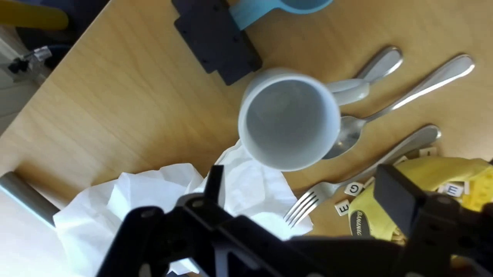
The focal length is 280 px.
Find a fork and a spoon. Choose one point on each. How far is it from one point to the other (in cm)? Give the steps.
Fork: pixel (426, 135), depth ~ 33.1 cm
Spoon: pixel (457, 67), depth ~ 30.5 cm
Gap across the image ~ 7.4 cm
Depth gap = 33.1 - 30.5 = 2.6 cm
Straight-line distance = sqrt(gap across the image**2 + depth gap**2) = sqrt(7.4**2 + 2.6**2) = 7.8 cm
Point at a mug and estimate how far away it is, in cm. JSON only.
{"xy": [290, 112], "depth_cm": 31.2}
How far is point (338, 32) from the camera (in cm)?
29.5
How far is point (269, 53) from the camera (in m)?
0.302
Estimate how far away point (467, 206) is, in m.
0.340
